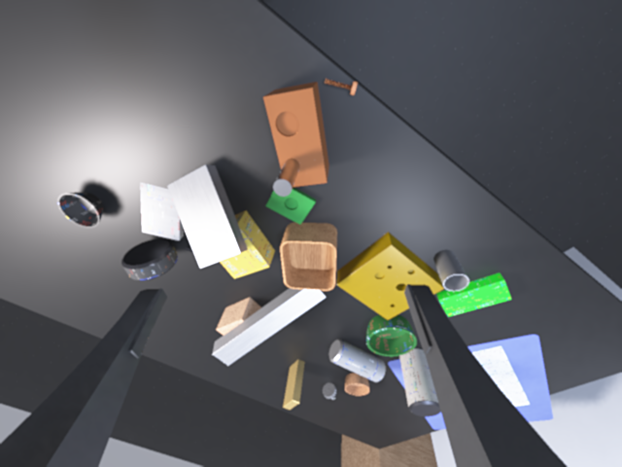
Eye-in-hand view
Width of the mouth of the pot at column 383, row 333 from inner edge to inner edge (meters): 0.092 m
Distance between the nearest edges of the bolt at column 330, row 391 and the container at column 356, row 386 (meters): 0.033 m
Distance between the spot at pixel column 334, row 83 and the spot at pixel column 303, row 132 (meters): 0.077 m
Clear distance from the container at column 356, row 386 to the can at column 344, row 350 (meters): 0.053 m
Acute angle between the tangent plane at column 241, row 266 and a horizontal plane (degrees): 0°
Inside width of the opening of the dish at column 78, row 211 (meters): 0.064 m
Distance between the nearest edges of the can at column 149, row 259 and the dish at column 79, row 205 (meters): 0.066 m
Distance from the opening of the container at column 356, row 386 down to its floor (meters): 0.023 m
